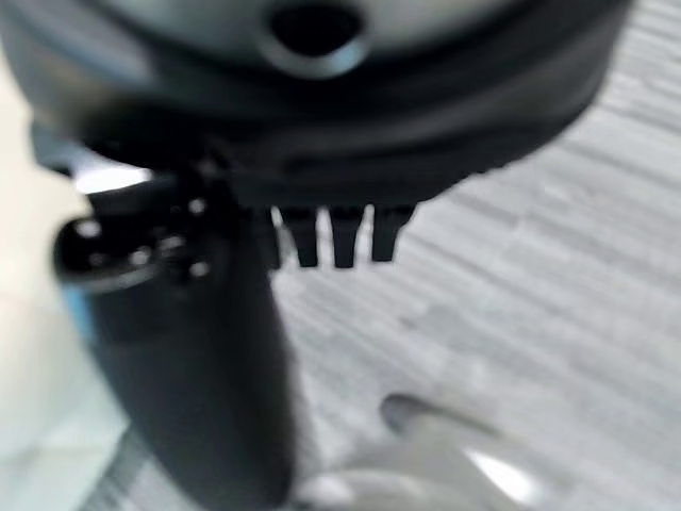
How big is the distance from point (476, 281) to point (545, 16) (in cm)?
55.6

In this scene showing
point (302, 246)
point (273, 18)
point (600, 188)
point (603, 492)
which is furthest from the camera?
point (600, 188)

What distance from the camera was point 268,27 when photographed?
41 millimetres

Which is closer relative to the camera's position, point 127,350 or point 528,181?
point 127,350

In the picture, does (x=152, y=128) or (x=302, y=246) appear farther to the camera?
(x=302, y=246)

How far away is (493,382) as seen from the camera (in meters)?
0.507

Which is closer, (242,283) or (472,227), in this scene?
(242,283)

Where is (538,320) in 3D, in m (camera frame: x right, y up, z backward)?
(0.324, -0.088, -0.521)

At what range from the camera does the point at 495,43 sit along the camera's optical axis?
0.047m

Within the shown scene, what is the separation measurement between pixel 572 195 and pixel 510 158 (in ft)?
2.091

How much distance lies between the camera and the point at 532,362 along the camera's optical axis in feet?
1.657

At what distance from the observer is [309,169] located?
0.063 metres

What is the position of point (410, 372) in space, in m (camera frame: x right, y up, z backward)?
(0.119, -0.177, -0.538)

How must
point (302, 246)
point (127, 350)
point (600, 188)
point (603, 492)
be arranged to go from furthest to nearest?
1. point (600, 188)
2. point (603, 492)
3. point (302, 246)
4. point (127, 350)

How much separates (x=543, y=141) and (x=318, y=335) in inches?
21.80

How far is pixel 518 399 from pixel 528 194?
0.354 metres

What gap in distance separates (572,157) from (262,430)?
0.712 m

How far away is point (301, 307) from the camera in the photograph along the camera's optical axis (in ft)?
2.015

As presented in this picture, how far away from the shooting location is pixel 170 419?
0.080 m

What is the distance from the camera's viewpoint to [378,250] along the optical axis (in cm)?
13.9

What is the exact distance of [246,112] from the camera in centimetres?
5.0

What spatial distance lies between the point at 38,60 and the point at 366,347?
0.557 m

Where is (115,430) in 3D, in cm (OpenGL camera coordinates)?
(-34.8, -25.5, -49.8)
